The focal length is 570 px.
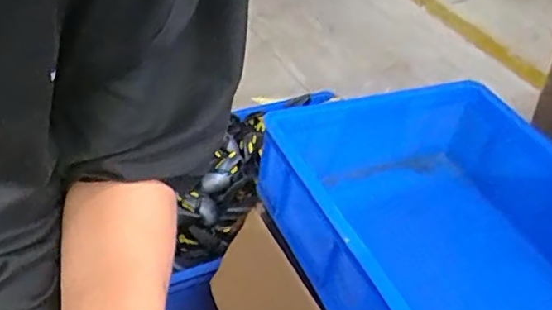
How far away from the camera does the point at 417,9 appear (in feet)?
7.529

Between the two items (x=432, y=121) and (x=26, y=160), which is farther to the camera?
(x=432, y=121)

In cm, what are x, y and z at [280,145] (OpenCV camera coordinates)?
(0.3, -1.1, 78.5)

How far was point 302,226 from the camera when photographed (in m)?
0.784

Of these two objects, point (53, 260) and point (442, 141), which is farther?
point (442, 141)

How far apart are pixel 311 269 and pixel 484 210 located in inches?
12.97

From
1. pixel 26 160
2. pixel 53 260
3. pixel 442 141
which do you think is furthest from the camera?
pixel 442 141

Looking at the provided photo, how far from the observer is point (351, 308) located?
71.1cm

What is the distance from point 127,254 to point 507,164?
769mm

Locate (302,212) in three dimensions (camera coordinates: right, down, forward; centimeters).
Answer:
(3.4, 8.1, 77.4)

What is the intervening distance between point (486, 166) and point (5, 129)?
835 millimetres

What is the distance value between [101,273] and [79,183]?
0.094 m

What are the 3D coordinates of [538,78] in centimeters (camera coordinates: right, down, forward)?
(78.0, -22.0, 185.0)

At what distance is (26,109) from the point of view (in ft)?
0.816

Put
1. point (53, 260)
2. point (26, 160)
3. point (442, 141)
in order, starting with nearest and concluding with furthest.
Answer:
1. point (26, 160)
2. point (53, 260)
3. point (442, 141)

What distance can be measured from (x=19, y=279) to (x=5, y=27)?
14.7cm

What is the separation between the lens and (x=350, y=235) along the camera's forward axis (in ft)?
2.220

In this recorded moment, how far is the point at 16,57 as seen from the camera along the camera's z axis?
0.755ft

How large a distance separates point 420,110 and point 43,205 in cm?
77.8

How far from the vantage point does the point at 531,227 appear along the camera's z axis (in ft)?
2.911

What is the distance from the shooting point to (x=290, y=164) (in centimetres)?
76.8

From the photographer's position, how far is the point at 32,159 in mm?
272
